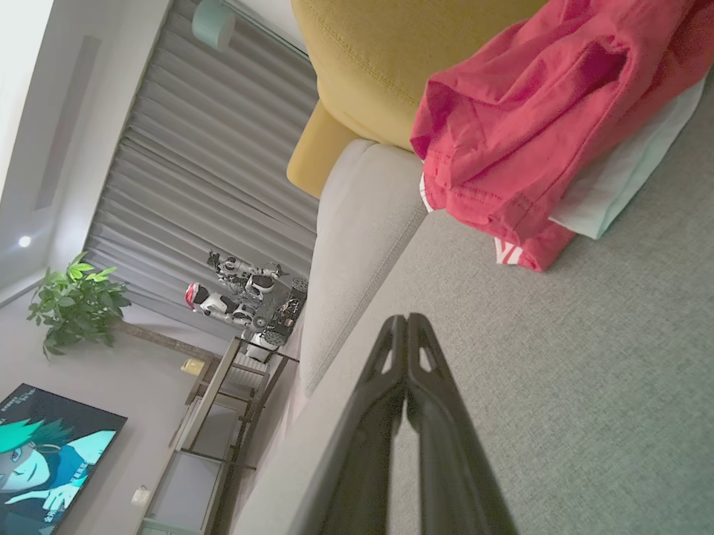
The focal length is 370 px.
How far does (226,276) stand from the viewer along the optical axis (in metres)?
3.723

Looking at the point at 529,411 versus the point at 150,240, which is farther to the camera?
the point at 150,240

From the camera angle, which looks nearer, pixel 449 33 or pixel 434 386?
pixel 434 386

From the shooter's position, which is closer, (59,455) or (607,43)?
(607,43)

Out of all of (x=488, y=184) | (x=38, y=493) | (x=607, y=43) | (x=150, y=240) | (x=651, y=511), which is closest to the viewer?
(x=651, y=511)

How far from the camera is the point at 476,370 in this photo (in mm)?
212

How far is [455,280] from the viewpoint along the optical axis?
28.1 centimetres

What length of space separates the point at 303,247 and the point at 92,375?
2.112m

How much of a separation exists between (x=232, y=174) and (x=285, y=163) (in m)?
0.521

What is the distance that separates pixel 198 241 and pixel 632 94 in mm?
4213

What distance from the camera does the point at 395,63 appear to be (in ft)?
1.686

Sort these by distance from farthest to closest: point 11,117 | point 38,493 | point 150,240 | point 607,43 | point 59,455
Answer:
1. point 150,240
2. point 11,117
3. point 59,455
4. point 38,493
5. point 607,43

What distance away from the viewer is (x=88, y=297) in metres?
3.245

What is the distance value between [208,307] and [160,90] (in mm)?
2006

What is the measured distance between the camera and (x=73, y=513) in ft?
6.950

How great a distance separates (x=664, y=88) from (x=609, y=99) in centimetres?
3.3

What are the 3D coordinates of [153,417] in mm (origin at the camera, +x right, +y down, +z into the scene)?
(-1564, 1168, 2923)

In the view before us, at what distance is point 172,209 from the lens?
3878 millimetres

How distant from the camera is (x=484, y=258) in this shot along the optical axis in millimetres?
259

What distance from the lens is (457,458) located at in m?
0.057

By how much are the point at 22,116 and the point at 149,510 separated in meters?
2.793

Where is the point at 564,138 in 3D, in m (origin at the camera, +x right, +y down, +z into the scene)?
(0.094, -0.059, 0.161)

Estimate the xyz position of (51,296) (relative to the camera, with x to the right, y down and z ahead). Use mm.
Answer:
(-2447, 244, 3181)
